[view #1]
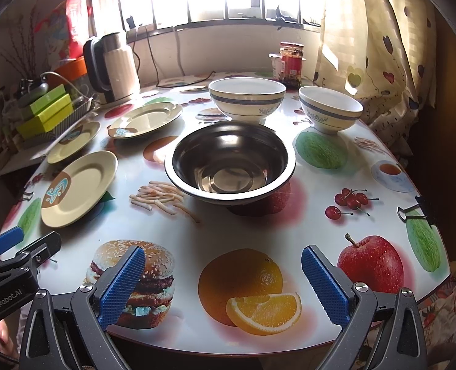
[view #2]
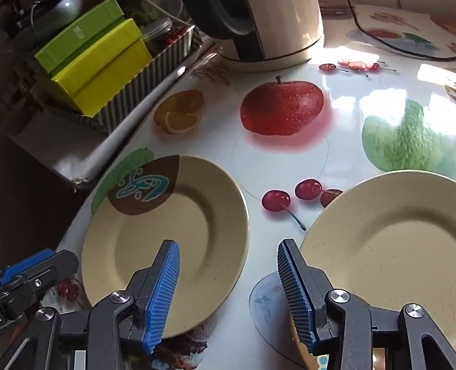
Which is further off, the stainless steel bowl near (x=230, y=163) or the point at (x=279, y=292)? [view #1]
stainless steel bowl near (x=230, y=163)
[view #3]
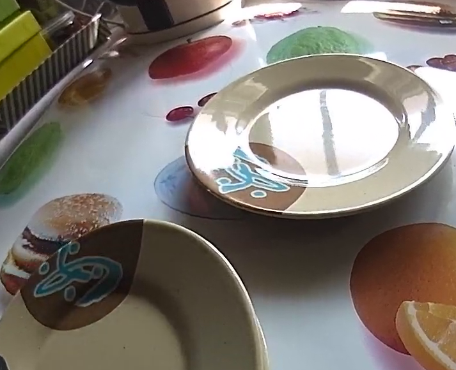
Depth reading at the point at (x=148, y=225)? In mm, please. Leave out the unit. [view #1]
171
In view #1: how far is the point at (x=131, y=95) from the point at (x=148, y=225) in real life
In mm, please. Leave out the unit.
492
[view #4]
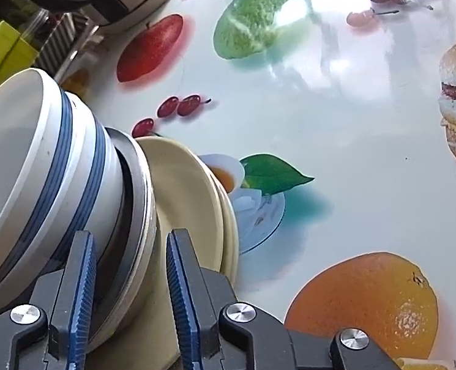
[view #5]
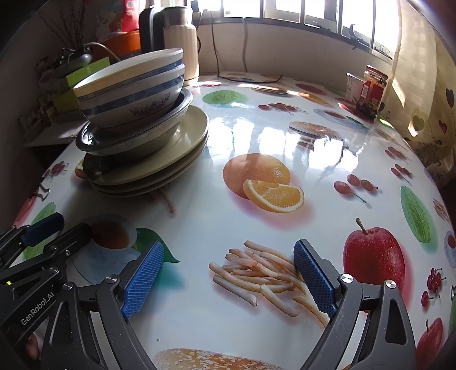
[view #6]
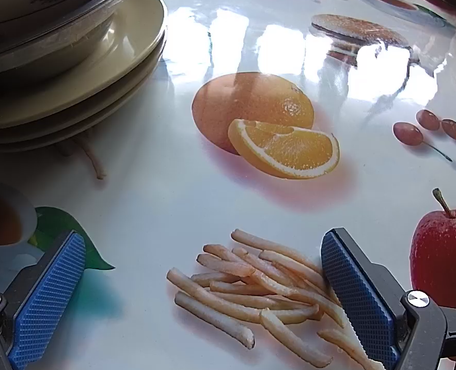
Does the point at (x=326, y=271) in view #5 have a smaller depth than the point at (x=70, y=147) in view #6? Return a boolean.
True
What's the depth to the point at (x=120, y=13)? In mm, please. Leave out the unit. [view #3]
428
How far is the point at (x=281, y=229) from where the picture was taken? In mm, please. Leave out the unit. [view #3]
184
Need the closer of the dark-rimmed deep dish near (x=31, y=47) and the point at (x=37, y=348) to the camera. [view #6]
point at (x=37, y=348)
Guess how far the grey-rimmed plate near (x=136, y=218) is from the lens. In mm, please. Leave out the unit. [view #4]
137
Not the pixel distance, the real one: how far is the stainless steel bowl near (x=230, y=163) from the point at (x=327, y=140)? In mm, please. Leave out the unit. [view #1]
166
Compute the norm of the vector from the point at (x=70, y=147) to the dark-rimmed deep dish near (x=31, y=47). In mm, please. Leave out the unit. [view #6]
57
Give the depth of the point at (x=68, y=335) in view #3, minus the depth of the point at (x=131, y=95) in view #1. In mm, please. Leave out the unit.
-322
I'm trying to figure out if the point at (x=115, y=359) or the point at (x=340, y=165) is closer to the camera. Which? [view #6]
point at (x=115, y=359)
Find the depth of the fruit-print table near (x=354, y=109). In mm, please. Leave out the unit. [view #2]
209
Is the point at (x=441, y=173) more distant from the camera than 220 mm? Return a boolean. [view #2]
False
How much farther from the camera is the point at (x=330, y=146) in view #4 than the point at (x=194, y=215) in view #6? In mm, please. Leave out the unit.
53
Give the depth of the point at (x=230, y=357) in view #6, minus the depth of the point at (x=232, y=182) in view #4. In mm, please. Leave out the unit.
-106
